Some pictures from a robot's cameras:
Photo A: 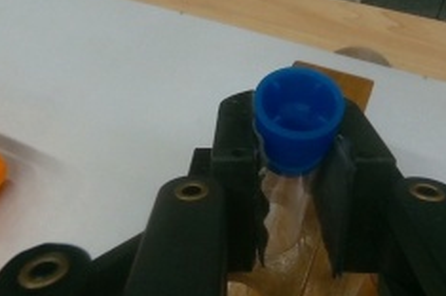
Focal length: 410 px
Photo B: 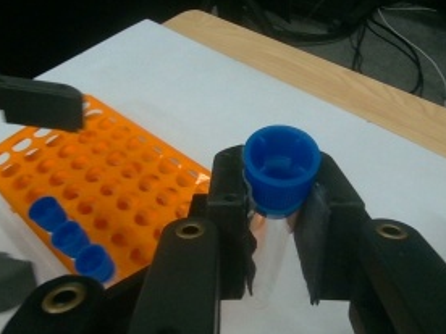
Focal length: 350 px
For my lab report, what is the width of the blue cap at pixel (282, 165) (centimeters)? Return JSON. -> {"value_cm": 1.8}
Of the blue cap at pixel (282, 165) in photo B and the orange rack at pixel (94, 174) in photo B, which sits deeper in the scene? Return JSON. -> {"value": "orange rack"}
